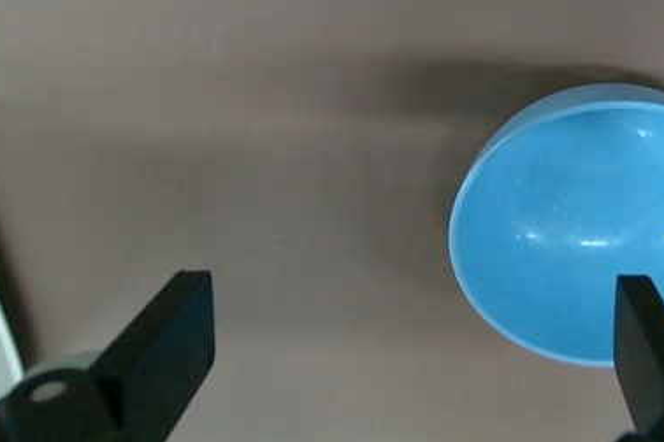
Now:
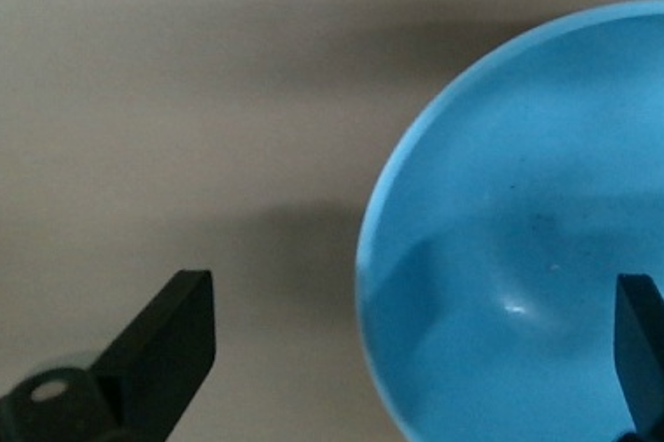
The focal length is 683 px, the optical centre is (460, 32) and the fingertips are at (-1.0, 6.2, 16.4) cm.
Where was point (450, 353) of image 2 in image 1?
[490, 256]
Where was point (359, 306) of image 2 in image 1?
[450, 231]
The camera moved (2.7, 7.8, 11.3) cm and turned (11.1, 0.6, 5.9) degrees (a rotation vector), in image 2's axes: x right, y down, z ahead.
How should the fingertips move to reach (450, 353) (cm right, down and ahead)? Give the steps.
In image 1: (490, 256)
Lens distortion: small
With the camera's turn undone = (490, 256) rotated by (-11.1, -0.6, -5.9) degrees = (517, 410)
Disparity in x = 517 − 450 = 67 px
Pixels from centre = 517 − 460 = 57 px
Depth = (focal length × move right − pixels from centre × move ahead) / disparity = (683 × 2.7 − 57 × 11.3) / 67 = (1844.1 − 644.1) / 67 = 1200 / 67 = 17.9 cm
Right of the camera = (x − centre x) × depth / focal length = (450 − 460) × 17.9 / 683 = -0.3 cm
Down from the camera = (y − centre y) × depth / focal length = (353 − 32) × 17.9 / 683 = 8.4 cm
Offset = (right, down, depth) − fingertips = (-0.3, 8.4, 17.9) − (-1.0, 6.2, 16.4) = (0.7, 2.2, 1.5) cm
Between the fingers? no
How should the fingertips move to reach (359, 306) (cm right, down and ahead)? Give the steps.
In image 1: (450, 231)
Lens distortion: small
With the camera's turn undone = (450, 231) rotated by (-11.1, -0.6, -5.9) degrees = (471, 385)
Disparity in x = 471 − 359 = 112 px
Pixels from centre = 471 − 460 = 11 px
Depth = (focal length × move right − pixels from centre × move ahead) / disparity = (683 × 2.7 − 11 × 11.3) / 112 = (1844.1 − 124.3) / 112 = 1719.8 / 112 = 15.4 cm
Right of the camera = (x − centre x) × depth / focal length = (359 − 460) × 15.4 / 683 = -2.3 cm
Down from the camera = (y − centre y) × depth / focal length = (306 − 32) × 15.4 / 683 = 6.2 cm
Offset = (right, down, depth) − fingertips = (-2.3, 6.2, 15.4) − (-1.0, 6.2, 16.4) = (-1.3, 0.0, -1.0) cm
Between the fingers? yes
